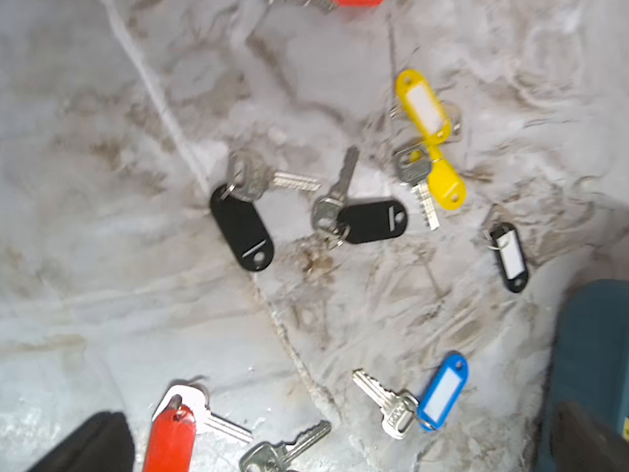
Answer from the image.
Q: Which side of the silver key at (194, 399) is the inner side, facing the blue tag at (442, 393), in the image, left or right?
[a] right [b] left
A: a
Q: If the camera were rotated 180 degrees about its viewing axis, would the white tag at (511, 255) appear to the left of the gripper?
[a] yes [b] no
A: a
Q: If you pan a magnifier upward starting at the photo's bottom edge, which of the white tag at (511, 255) or the red tag at (168, 453) does it pass over first?
[a] the red tag [b] the white tag
A: a
Q: If crop_x is updated from the silver key at (194, 399)'s center x to the blue tag at (442, 393)'s center x, does the crop move toward the right or left?
[a] right [b] left
A: a
Q: Which way would you flick the white tag at (511, 255), left or right from the camera's view, to shrink its gap to the red tag at (168, 453)?
[a] right [b] left
A: b
Q: Which of the blue tag at (442, 393) or the white tag at (511, 255) survives longer if the picture is cropped downward from its top?
[a] the blue tag [b] the white tag
A: a
